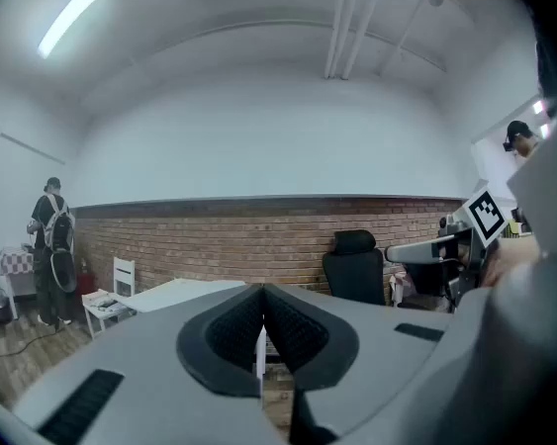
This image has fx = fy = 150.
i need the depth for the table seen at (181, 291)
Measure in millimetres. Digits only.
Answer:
854
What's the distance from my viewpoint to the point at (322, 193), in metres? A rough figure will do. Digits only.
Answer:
1.07
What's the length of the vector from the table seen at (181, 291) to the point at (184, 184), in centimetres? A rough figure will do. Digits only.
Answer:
82
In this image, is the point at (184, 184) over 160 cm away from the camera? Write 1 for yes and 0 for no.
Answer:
0
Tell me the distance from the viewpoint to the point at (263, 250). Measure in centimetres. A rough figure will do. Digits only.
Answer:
116
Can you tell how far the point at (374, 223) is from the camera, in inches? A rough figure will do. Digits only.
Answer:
48
